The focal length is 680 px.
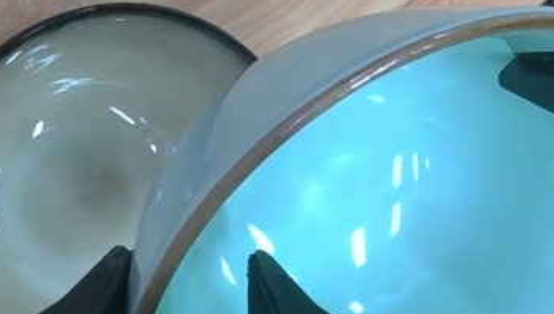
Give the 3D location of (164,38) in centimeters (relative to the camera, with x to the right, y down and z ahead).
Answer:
(-3.5, -3.6, 20.5)

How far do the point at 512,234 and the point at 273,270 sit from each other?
0.067m

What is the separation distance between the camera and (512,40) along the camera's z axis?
0.421ft

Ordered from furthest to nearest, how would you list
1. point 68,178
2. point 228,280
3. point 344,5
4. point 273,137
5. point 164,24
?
point 344,5 → point 68,178 → point 164,24 → point 228,280 → point 273,137

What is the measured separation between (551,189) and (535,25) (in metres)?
0.056

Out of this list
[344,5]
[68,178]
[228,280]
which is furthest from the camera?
[344,5]

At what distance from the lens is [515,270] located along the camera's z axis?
166mm

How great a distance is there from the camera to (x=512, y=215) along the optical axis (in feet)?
0.539

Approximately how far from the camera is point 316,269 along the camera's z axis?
0.163m

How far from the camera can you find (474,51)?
137 millimetres

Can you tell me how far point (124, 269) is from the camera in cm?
12.4

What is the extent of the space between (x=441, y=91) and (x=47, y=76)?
0.384ft

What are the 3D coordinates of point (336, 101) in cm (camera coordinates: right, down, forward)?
(0.8, -0.8, 9.9)

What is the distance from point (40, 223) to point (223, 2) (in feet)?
0.386

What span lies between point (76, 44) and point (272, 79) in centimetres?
9.9

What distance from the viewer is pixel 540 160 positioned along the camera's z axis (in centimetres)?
15.8

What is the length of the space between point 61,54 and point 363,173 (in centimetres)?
9.5

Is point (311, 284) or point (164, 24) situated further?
point (164, 24)

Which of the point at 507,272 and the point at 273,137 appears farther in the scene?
the point at 507,272

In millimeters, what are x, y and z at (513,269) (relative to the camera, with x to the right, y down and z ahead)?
(55, 26, 166)

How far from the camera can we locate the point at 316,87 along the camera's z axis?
0.100 meters

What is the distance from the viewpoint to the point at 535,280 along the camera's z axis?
165 mm

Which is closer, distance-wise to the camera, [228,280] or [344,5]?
[228,280]
